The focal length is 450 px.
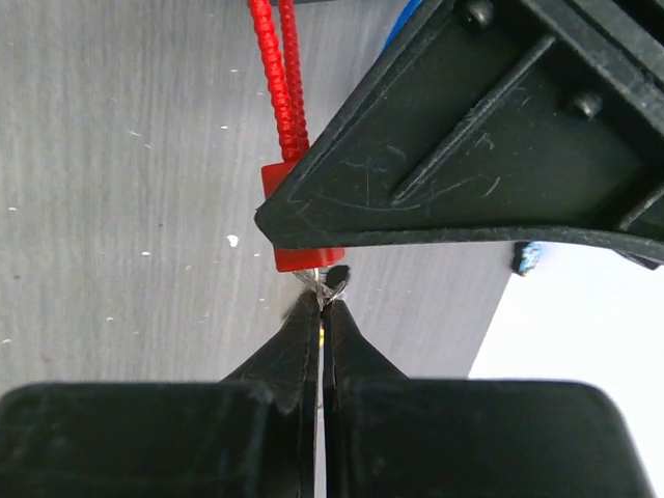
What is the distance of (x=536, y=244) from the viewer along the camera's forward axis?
0.677m

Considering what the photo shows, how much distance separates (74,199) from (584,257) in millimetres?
656

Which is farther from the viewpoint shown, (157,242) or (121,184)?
(157,242)

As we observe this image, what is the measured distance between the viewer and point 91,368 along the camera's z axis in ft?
0.983

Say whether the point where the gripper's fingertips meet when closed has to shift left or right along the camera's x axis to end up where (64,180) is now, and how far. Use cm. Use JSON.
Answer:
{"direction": "left", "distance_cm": 14.0}

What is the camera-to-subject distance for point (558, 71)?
0.093m

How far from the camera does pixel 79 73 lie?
0.730ft

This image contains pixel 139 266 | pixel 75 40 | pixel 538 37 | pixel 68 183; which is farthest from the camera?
pixel 139 266

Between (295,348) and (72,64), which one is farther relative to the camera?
(72,64)

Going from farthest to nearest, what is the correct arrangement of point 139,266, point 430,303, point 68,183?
1. point 430,303
2. point 139,266
3. point 68,183

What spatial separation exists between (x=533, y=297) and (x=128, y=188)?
643 mm

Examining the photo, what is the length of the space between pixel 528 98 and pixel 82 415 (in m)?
0.102

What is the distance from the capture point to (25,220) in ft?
0.771

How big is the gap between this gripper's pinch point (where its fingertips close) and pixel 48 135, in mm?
177

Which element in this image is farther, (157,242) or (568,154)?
(157,242)

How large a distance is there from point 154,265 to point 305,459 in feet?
0.858

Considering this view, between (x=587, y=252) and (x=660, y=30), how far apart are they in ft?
2.110

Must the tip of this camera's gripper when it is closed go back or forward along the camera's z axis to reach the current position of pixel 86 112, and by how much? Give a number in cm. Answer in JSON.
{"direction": "forward", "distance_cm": 8.2}

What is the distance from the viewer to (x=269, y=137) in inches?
12.21

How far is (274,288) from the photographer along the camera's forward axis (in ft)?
1.245

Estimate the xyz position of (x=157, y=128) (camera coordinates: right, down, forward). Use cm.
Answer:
(-10.1, -7.0, 25.9)

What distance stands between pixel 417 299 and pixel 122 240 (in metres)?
0.362

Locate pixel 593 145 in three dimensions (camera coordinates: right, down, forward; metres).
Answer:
(0.058, -0.023, 0.099)

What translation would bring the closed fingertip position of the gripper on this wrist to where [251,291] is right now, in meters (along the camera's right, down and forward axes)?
(-0.062, 0.017, 0.213)

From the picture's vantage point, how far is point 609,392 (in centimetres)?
64.7

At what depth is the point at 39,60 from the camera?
21.0cm

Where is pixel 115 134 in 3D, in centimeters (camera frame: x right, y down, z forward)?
(-11.9, -6.3, 24.6)
